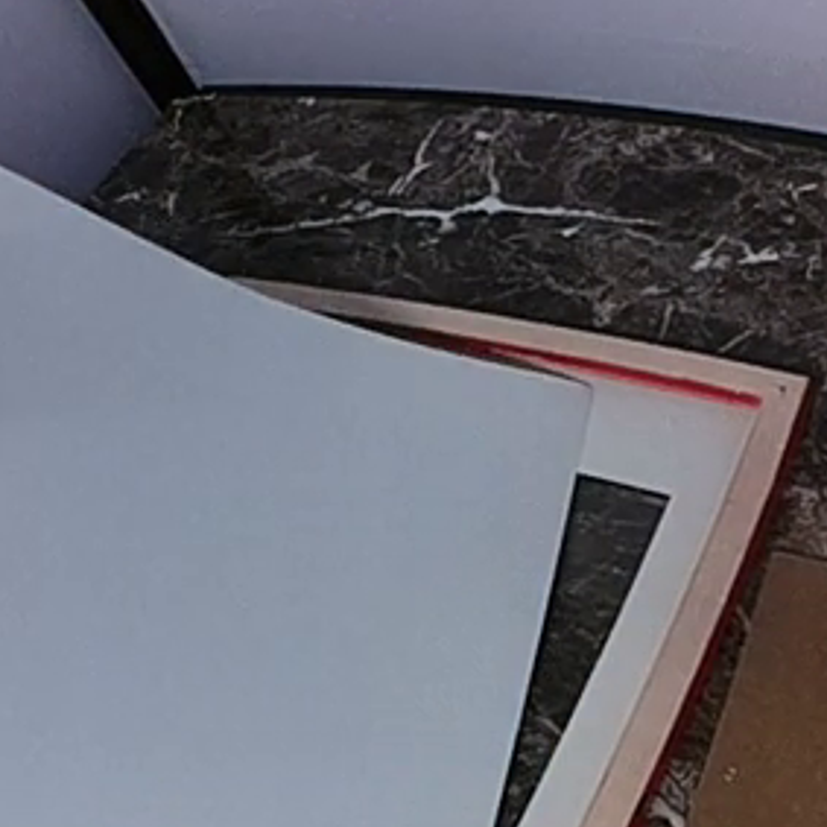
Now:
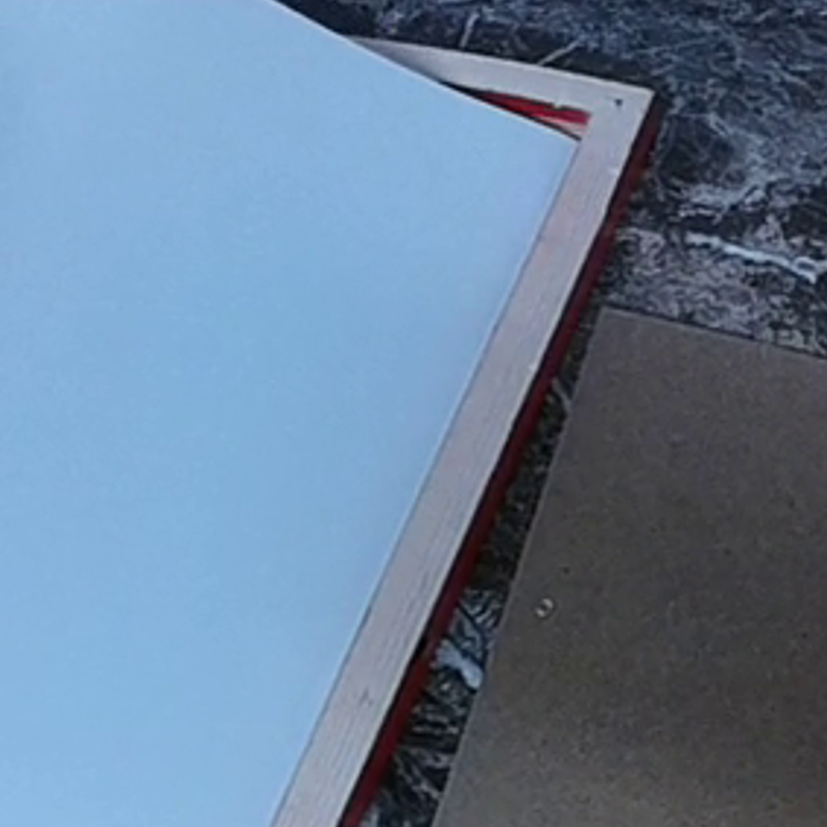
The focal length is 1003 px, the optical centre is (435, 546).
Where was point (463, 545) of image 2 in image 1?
[672, 729]
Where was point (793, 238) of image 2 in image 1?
out of view
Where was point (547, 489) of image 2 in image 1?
[733, 688]
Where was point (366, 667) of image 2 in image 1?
[603, 815]
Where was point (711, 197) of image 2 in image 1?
out of view
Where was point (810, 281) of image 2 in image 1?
out of view
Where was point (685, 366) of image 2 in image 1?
out of view
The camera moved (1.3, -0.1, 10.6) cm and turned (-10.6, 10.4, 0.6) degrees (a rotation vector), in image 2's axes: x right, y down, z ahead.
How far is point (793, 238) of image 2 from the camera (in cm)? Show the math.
Same point in image 1: out of view, so can't triangulate
Estimated depth ≈ 28.5 cm
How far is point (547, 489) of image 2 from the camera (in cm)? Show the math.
Same point in image 1: (733, 688)
Lens distortion: too large to triangulate
Estimated depth ≈ 26.8 cm
